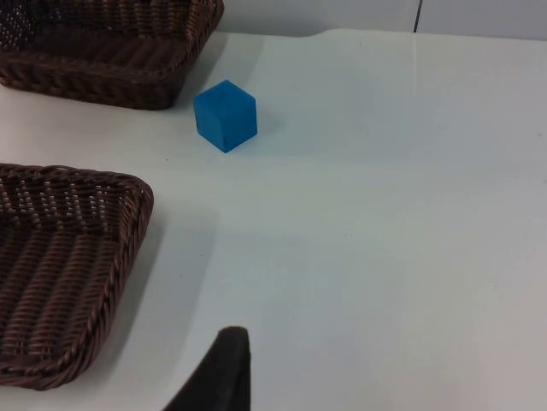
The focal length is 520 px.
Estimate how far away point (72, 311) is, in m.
0.433
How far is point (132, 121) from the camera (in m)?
0.611
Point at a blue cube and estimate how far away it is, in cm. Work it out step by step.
Pixel: (226, 115)
Edges: (209, 88), (242, 142)
Size in the image = √((242 − 209)² + (142 − 88)²) = 63 px
True size ≈ 6.7 cm
Depth = focal length × true size / size in the image = 520 × 6.7 / 63 = 55.3 cm
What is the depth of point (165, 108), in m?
0.621
